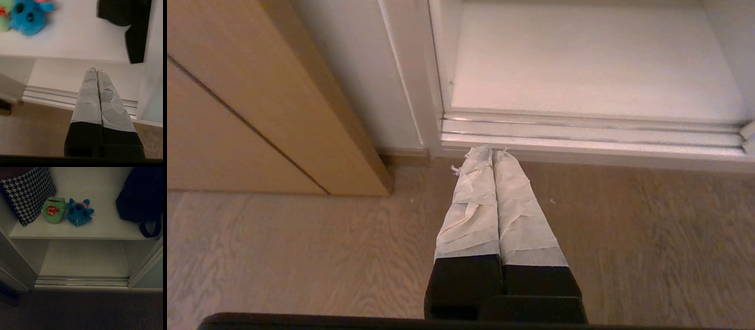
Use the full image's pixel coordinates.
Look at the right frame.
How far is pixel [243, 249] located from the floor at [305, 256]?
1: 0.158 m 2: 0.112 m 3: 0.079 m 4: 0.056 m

1

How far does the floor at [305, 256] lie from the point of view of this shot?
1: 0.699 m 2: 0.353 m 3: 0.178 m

1

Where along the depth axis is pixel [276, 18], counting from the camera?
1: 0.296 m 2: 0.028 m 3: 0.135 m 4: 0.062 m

1

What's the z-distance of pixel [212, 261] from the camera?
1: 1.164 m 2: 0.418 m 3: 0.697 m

3

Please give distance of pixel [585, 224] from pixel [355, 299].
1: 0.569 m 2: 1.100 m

1

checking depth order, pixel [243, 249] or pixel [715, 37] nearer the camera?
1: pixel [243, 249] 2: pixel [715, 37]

1

